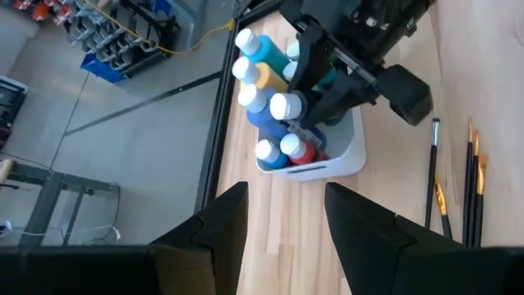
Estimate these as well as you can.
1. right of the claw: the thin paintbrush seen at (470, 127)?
yes
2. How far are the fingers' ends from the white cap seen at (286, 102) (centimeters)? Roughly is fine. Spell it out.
eighteen centimetres
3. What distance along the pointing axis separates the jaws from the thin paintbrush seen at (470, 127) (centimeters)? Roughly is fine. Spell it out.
twenty centimetres
